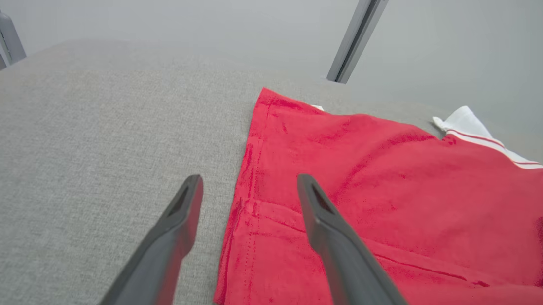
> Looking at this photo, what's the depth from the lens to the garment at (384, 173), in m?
~0.242 m
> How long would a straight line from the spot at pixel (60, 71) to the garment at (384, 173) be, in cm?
~39.6 cm
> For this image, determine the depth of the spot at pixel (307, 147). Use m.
~0.250 m
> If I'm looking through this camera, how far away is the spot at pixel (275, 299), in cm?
~14.1 cm
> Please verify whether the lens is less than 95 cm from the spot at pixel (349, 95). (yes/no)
yes
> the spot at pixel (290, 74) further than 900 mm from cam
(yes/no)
no
